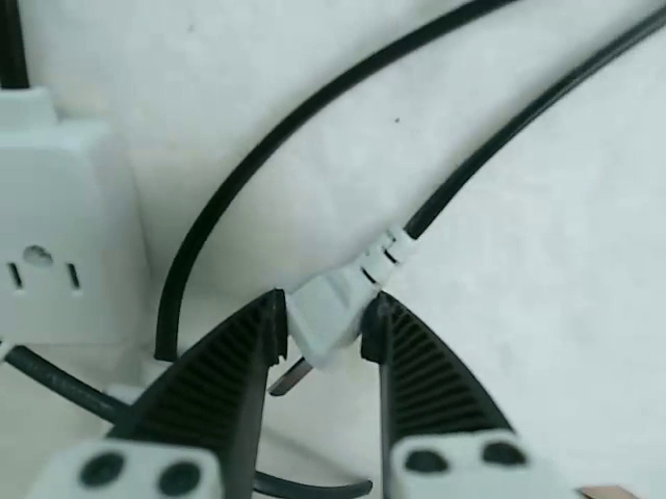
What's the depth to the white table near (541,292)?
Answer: 13.0 cm.
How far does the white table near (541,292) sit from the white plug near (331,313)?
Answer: Best guess: 5.8 cm.
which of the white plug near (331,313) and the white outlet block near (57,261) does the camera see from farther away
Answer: The white plug is further.
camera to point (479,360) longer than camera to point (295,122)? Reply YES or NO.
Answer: YES
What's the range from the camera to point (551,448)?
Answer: Maybe 16.5 cm.
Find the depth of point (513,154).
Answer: It's 11.2 cm away.
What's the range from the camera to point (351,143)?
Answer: Its depth is about 10.8 cm.
